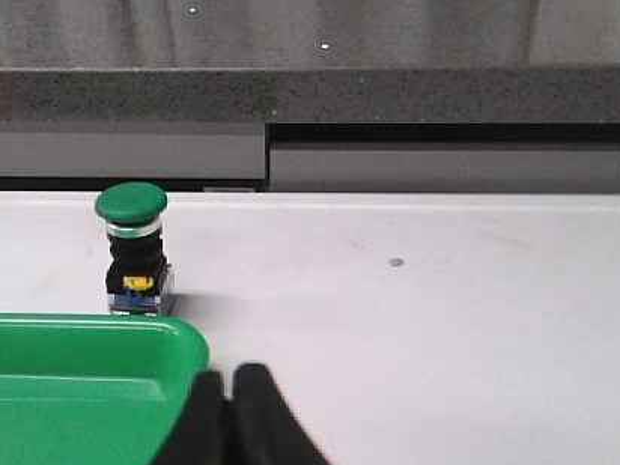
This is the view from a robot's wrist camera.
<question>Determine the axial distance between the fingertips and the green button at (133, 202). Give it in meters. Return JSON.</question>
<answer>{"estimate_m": 0.265}</answer>
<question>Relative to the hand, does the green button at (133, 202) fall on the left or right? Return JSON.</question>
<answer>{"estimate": "left"}</answer>
